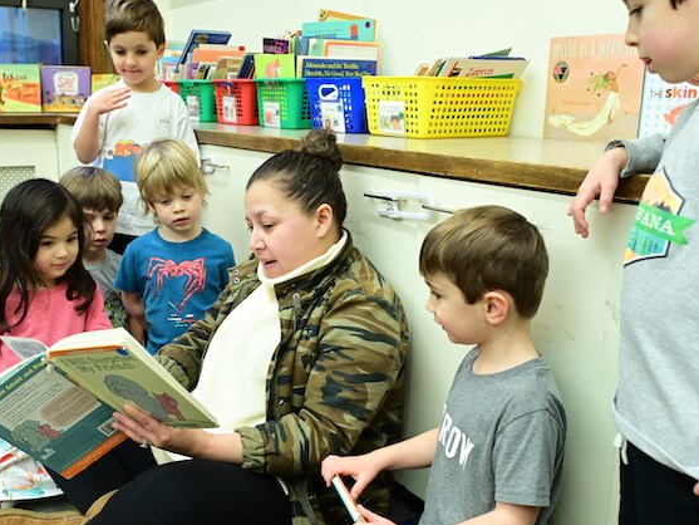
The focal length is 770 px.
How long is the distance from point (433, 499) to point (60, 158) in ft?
9.00

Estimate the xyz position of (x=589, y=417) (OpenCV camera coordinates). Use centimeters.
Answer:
(35, 23, 117)

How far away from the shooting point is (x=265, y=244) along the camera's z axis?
4.49ft

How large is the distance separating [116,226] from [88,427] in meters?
0.89

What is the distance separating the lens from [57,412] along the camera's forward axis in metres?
1.25

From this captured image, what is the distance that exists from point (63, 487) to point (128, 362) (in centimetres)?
61

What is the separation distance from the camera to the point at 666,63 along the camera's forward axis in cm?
84

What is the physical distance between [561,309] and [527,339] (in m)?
0.08

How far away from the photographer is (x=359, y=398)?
4.23 feet

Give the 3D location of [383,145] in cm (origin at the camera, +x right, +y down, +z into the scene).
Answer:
(7, -23, 156)

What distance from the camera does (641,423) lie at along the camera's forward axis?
872 millimetres

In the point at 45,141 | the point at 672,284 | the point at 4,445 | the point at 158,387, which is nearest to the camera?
the point at 672,284

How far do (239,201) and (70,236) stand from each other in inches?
20.3

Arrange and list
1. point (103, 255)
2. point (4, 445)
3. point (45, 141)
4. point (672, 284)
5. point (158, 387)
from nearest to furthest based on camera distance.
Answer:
point (672, 284), point (158, 387), point (4, 445), point (103, 255), point (45, 141)

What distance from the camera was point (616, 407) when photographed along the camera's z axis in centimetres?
94

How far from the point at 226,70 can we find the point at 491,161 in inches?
54.3

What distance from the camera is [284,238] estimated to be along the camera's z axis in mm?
1360

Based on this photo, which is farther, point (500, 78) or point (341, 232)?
point (500, 78)

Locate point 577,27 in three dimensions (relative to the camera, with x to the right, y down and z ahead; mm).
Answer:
(500, -519, 1764)

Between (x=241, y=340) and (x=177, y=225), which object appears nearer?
(x=241, y=340)

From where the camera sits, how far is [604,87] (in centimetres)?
170

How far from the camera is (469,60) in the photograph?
177 cm

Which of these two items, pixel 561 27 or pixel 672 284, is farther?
pixel 561 27
